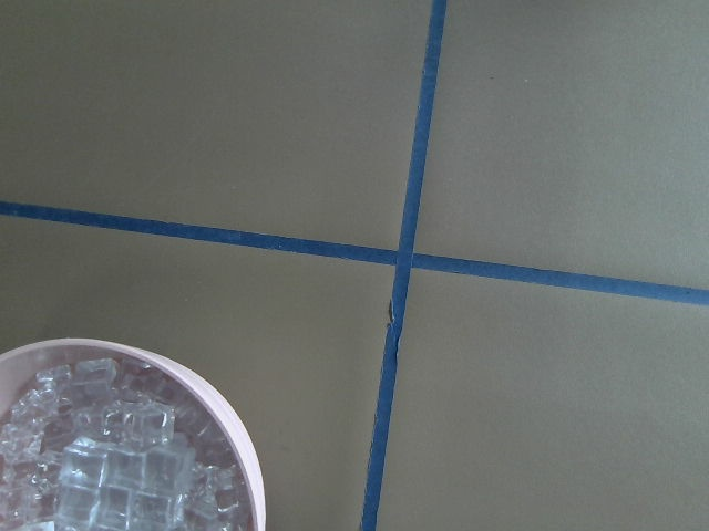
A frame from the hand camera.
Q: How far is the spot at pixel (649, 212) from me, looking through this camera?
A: Looks like 340 mm.
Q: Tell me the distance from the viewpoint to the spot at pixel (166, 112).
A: It's 375 mm away.
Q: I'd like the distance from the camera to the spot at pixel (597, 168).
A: 345 mm.
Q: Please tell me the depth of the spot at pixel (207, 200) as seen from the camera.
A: It's roughly 368 mm from the lens.
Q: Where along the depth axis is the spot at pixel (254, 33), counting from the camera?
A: Somewhere near 373 mm.
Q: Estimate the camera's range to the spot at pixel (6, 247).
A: Depth: 380 mm.
